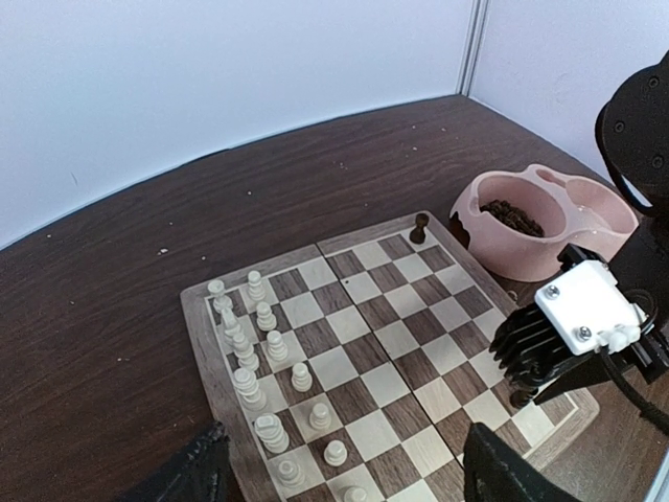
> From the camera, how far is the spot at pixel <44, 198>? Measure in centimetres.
39.8 cm.
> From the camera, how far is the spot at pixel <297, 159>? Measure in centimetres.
51.4 cm.
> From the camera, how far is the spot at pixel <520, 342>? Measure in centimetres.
13.8 cm.
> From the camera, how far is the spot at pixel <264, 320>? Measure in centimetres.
27.8 cm.
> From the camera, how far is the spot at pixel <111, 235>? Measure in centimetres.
38.9 cm.
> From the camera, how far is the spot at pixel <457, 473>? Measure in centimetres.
20.9 cm.
